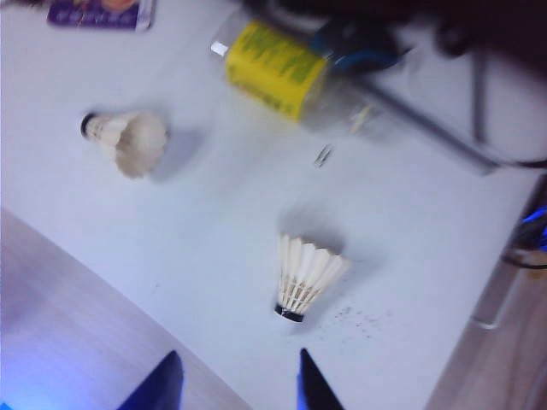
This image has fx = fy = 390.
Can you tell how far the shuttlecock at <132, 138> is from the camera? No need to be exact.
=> 15 in
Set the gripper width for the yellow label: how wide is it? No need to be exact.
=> 3 in
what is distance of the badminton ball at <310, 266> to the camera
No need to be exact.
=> 13 in
